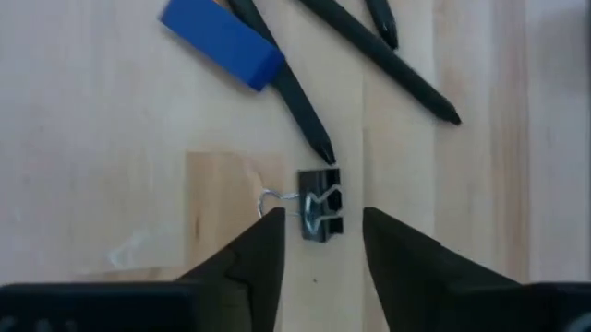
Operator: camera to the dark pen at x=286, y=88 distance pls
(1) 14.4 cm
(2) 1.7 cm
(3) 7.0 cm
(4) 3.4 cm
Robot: (1)
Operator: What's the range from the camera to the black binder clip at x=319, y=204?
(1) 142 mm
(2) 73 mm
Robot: (1)
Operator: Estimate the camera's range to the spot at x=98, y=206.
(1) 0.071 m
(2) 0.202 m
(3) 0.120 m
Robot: (3)
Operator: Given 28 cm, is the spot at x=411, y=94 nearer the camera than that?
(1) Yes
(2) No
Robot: (1)
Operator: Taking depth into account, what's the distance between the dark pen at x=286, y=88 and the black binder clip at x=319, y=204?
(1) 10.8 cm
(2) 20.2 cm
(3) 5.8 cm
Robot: (3)
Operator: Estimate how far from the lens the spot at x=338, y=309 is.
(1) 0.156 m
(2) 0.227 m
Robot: (1)
